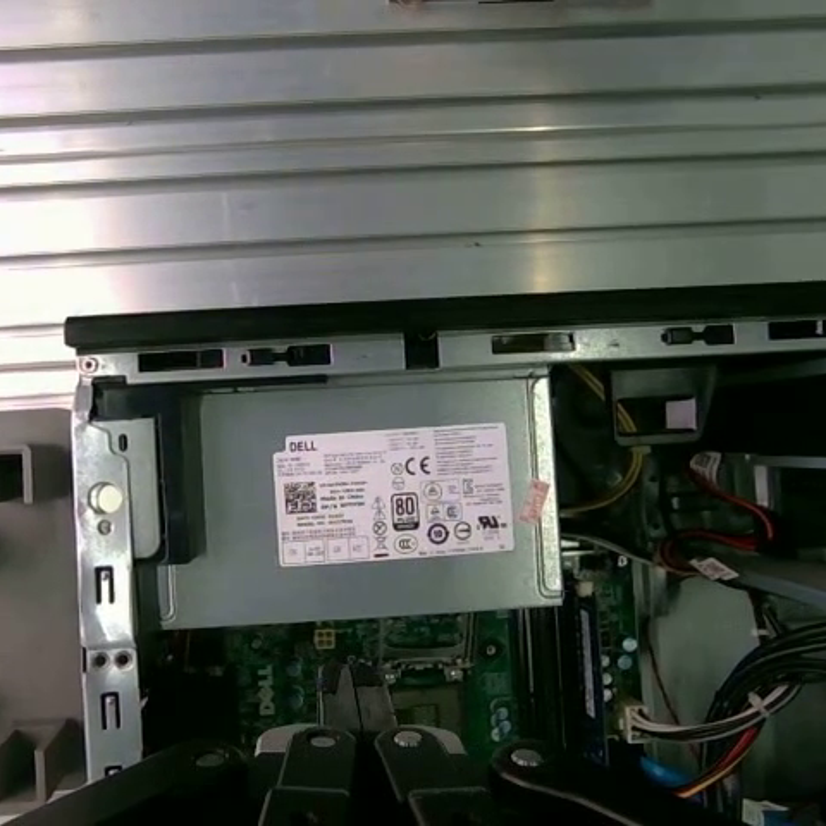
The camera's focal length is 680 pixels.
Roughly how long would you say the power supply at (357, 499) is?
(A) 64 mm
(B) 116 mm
B
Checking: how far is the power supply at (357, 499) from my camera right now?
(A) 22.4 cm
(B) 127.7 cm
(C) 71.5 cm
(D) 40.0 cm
A
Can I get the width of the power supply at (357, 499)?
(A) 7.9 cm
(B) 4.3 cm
A
